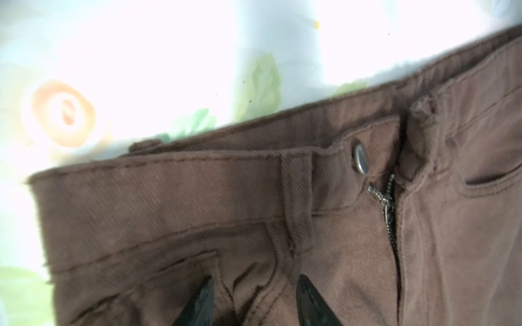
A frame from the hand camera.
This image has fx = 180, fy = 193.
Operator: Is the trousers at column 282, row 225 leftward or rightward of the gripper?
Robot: right
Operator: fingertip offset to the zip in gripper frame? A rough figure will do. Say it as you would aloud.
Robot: ninety-two millimetres right, then seventeen millimetres up, then forty-one millimetres forward
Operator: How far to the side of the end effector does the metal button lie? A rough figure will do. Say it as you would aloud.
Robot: sixty-seven millimetres right
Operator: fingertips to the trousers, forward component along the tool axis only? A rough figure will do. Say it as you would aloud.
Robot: seventeen millimetres
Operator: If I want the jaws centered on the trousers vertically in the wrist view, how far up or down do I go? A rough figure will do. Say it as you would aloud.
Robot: twenty millimetres up
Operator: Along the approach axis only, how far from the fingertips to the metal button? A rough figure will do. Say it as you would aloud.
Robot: forty-two millimetres
